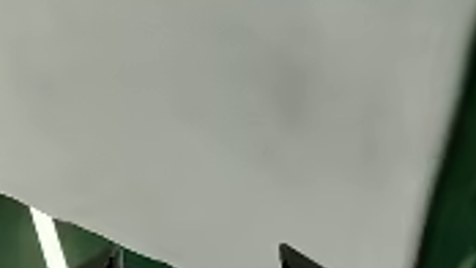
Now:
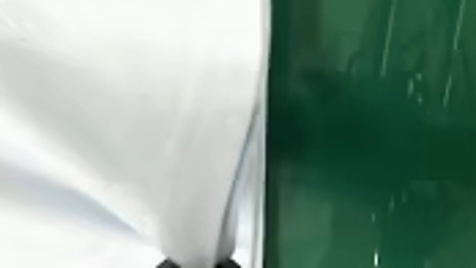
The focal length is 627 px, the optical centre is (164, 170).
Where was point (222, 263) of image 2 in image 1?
on the gripper
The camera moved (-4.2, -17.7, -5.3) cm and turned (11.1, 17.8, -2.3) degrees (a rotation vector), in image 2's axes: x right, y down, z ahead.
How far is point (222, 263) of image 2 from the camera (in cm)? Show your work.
Match in image 1: it moves with the camera, so can't triangulate
Depth ≈ 15.4 cm
